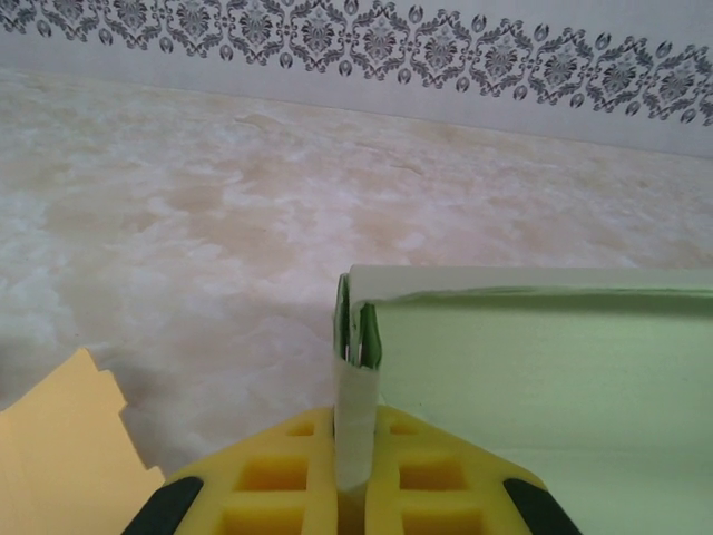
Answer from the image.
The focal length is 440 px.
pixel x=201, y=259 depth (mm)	264
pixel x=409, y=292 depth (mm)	80
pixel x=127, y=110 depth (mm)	406
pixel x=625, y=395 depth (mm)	107
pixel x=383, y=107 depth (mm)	459
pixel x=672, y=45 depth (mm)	409
